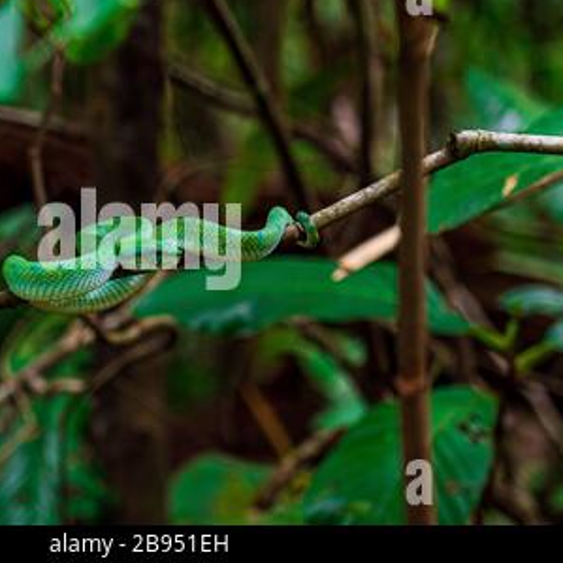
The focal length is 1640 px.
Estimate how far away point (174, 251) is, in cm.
94.0
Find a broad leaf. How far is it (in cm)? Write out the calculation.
Pixel: (287, 298)
Opposite edges: (144, 298), (467, 324)
Span in pixels = √((467 - 144)² + (324 - 298)²) = 324 px
Real span ≈ 23.0 cm
Distance = focal length × real span / span in pixels = 1640 × 23.0 / 324 = 116.4 cm
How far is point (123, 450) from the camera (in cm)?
135.5
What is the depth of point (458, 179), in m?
1.02
